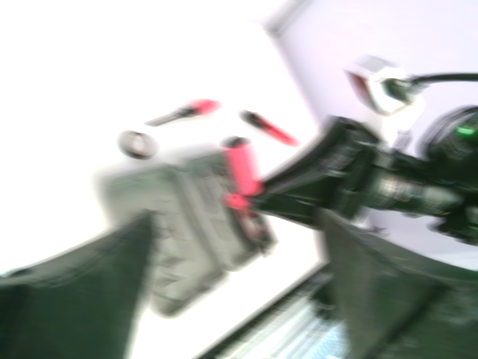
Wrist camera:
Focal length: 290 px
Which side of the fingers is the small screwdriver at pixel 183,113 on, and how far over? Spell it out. left by ten centimetres
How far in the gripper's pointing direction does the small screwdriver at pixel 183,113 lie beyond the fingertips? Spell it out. thirty-six centimetres
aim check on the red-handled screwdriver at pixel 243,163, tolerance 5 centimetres no
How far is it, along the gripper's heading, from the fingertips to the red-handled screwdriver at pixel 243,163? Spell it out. nine centimetres
